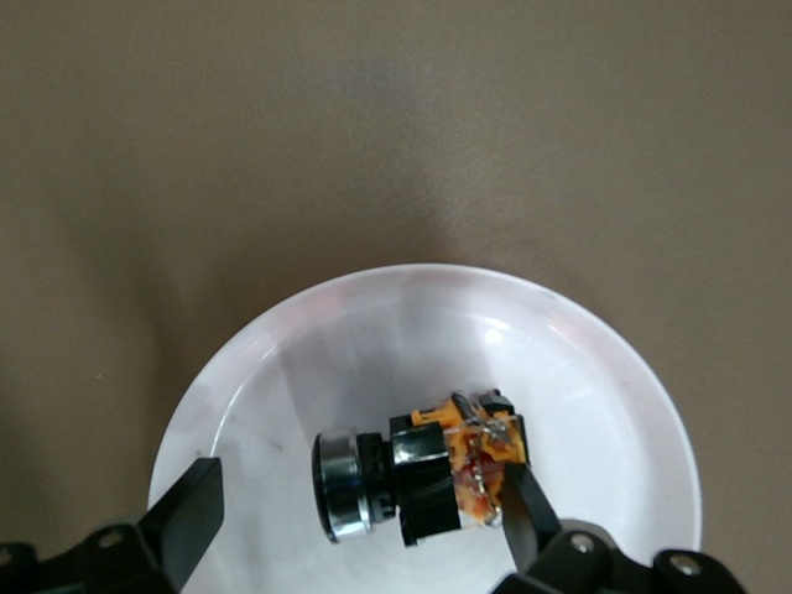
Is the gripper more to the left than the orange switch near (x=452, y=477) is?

yes

